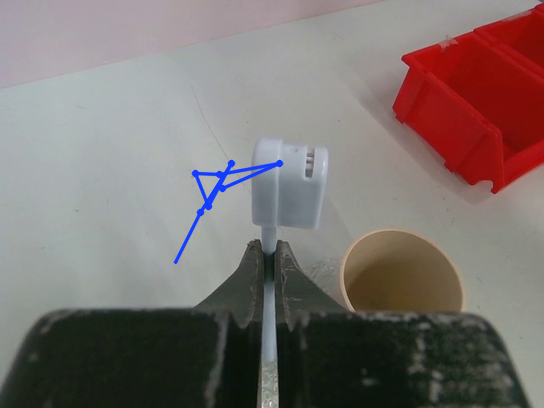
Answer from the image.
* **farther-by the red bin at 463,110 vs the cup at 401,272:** 0.089 meters
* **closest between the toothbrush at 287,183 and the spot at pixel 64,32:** the toothbrush at 287,183
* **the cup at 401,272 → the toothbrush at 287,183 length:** 0.195 meters
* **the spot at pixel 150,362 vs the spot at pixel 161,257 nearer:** the spot at pixel 150,362
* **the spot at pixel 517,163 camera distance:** 0.353 meters
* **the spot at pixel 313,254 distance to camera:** 0.332 meters
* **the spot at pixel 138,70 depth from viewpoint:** 0.472 meters
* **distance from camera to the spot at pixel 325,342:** 0.033 meters
